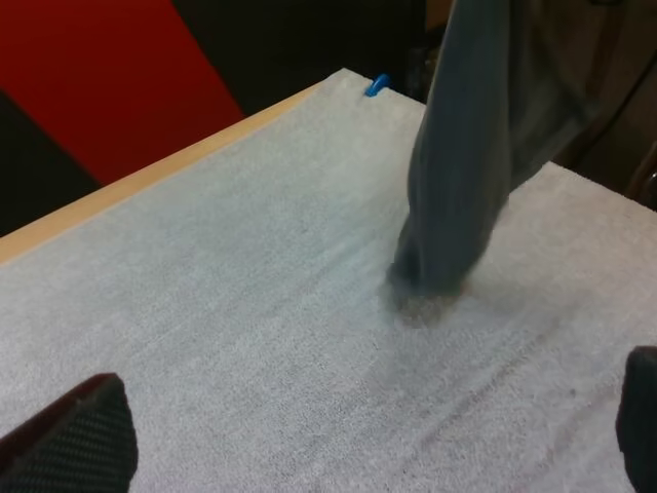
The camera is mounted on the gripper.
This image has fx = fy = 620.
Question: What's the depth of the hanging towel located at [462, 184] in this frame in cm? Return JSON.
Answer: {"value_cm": 42.2}

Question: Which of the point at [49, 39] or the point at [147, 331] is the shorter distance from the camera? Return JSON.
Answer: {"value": "point at [147, 331]"}

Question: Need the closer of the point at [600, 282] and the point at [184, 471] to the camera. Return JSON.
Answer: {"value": "point at [184, 471]"}

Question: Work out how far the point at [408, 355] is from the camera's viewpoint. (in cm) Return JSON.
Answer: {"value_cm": 53.2}

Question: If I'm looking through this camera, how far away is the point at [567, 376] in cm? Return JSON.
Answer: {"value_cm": 51.5}

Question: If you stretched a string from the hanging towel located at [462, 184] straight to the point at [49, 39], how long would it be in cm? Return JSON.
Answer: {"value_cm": 63.8}

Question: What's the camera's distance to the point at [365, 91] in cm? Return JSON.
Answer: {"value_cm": 82.8}

